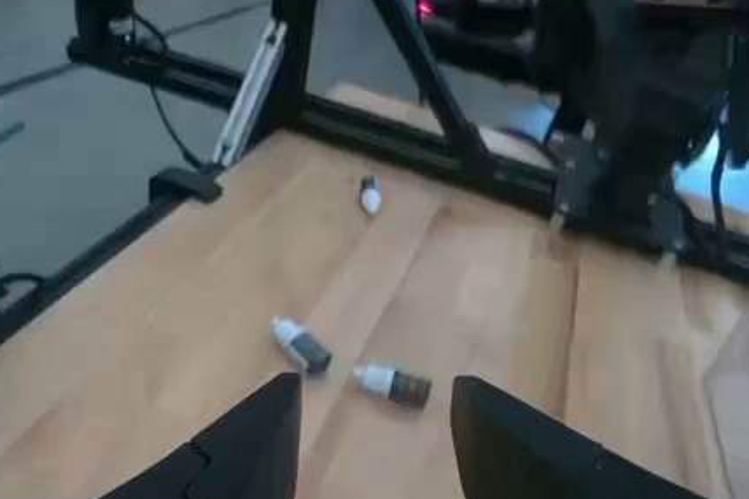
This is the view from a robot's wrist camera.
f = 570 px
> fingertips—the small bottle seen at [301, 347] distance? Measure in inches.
9.8in
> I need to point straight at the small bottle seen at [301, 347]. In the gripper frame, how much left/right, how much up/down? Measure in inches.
left 1.3in / down 3.9in
